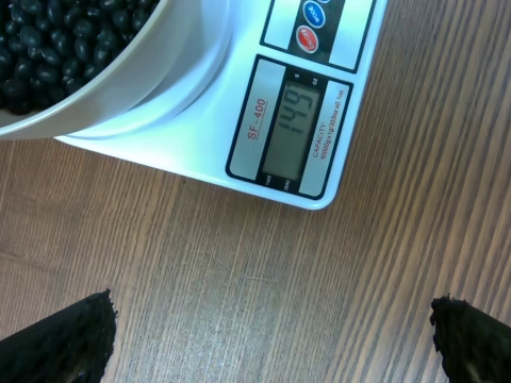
[request] Along the approach axis only, how far from the fingertips to the display? Answer in mm.
[reply] 109 mm
[request] Along the approach axis only, how far from the fingertips to the scale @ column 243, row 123? Answer in mm.
[reply] 112 mm
[request] Seen from my wrist camera, is the scale above or below my line, and how far? Answer in mm.
[reply] up by 24 mm
